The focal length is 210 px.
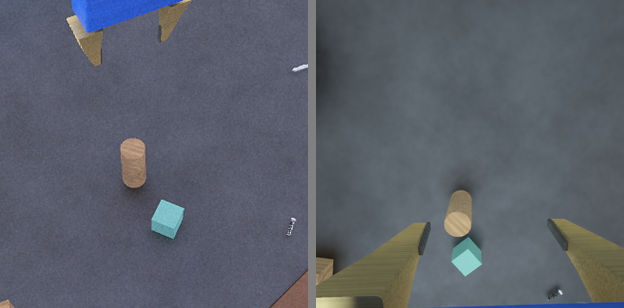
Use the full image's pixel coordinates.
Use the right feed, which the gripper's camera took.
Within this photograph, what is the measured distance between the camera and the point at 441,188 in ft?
0.946

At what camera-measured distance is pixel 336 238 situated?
30.3cm

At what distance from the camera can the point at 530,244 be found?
30.1 cm

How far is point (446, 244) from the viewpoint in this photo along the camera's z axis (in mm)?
302

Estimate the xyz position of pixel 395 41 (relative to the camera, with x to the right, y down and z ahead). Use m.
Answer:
(-0.090, -0.137, 0.259)

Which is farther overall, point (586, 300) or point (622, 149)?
point (586, 300)

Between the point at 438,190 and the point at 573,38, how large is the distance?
0.834ft

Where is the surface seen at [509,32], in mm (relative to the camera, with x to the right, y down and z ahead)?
(48, -146, 255)

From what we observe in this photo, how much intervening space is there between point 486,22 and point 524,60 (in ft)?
0.210

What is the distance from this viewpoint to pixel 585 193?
0.287 meters

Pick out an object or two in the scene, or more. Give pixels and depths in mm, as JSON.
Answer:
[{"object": "block", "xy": [466, 257], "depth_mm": 274}, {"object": "bolt", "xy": [554, 294], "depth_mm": 307}, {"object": "cylinder", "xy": [459, 214], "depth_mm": 221}]

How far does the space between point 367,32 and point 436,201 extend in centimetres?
22.9

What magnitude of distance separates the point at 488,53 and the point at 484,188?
172 mm

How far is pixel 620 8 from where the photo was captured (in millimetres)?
249

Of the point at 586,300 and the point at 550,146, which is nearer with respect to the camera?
the point at 550,146

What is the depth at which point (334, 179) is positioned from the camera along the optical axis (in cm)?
28.8

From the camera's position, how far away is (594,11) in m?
0.250
